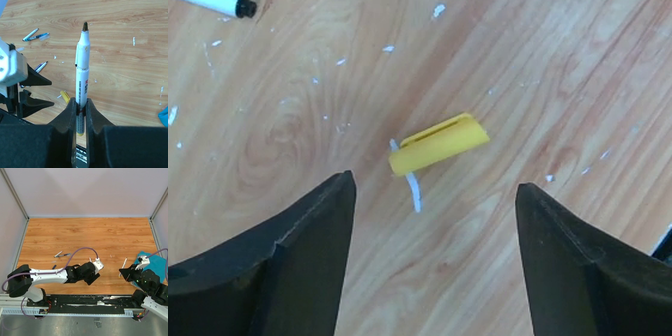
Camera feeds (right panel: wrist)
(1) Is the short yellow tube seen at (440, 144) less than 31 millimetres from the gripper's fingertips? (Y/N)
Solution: N
